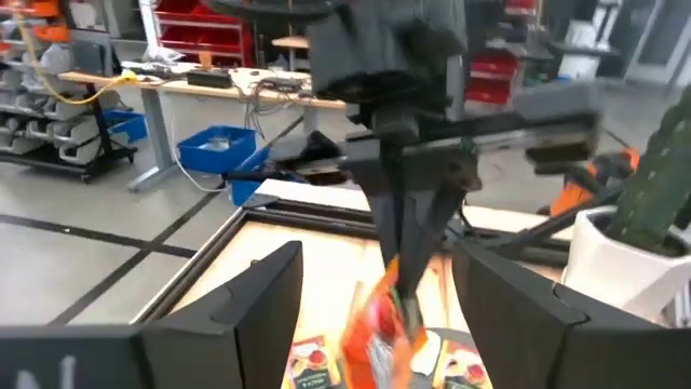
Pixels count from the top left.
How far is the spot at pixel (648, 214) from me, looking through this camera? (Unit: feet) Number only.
1.5
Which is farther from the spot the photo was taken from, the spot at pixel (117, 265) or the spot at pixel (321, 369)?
spot at pixel (117, 265)
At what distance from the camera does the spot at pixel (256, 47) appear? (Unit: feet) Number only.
15.0
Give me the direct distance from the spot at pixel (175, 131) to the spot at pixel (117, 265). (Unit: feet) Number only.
5.8
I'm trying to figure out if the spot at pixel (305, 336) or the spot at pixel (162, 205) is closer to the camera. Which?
spot at pixel (305, 336)
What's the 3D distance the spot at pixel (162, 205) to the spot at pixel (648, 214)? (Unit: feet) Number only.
8.3
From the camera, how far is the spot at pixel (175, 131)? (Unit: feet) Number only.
10.6
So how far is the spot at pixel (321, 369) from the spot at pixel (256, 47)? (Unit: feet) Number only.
15.8
